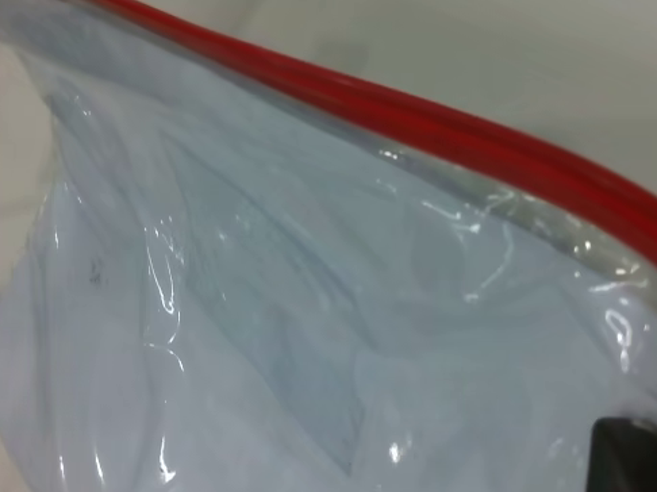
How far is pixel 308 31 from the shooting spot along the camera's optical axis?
1.043 feet

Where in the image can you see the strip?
(457, 138)

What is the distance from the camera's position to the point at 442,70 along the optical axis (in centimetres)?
28.0

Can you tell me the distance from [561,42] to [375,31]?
2.79 inches

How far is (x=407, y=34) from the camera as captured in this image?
0.962ft

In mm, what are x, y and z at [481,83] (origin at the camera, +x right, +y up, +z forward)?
(50, 54, 271)

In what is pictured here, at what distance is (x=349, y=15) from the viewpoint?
0.310m

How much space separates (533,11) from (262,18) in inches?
4.48

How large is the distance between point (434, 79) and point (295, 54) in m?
0.063

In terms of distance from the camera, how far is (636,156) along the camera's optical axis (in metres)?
0.237

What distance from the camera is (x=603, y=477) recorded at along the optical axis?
4.35 inches

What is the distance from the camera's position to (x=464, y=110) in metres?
0.271

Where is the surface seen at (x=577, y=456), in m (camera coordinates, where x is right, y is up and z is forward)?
(0.063, -0.053, 0.206)

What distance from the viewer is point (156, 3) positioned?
37.2 cm
